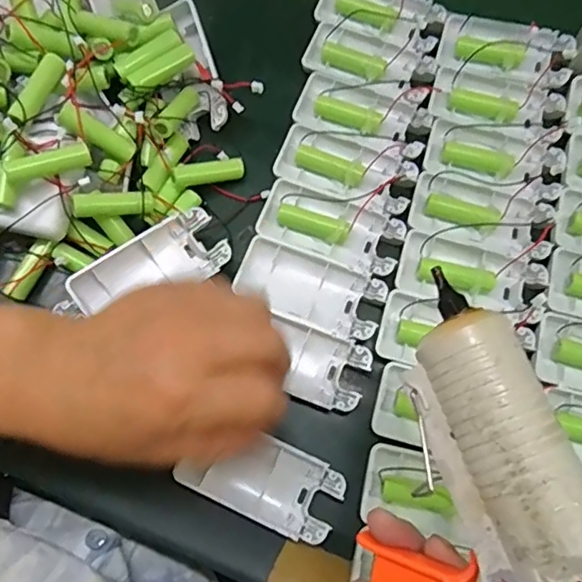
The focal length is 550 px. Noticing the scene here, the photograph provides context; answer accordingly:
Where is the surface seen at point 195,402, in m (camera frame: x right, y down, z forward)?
(-0.042, 0.049, 0.240)

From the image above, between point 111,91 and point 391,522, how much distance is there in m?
0.323

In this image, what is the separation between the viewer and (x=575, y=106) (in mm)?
392

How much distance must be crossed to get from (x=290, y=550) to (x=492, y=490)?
0.534 feet

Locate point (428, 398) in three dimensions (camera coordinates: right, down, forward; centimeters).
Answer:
(5.6, 4.4, 22.3)

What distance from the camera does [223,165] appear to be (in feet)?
1.244

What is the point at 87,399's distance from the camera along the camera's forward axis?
0.801 feet

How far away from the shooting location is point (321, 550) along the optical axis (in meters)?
0.320

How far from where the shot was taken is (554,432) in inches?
7.84

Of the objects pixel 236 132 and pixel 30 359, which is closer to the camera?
pixel 30 359

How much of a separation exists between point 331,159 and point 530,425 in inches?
9.39

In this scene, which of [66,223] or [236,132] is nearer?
[66,223]

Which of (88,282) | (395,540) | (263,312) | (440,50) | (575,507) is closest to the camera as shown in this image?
(575,507)

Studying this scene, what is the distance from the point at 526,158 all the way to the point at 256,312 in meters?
0.236

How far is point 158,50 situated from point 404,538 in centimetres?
33.4

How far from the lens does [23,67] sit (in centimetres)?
35.6

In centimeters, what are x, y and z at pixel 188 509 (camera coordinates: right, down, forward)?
(-6.2, 13.3, 33.3)

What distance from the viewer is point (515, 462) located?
196 mm

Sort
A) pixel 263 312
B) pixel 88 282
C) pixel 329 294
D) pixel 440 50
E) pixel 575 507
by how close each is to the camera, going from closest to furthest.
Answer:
pixel 575 507 → pixel 263 312 → pixel 88 282 → pixel 329 294 → pixel 440 50

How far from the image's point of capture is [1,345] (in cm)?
25.8

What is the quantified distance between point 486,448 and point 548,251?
0.203 metres

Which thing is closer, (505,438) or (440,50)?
(505,438)

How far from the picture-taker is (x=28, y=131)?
1.147 feet
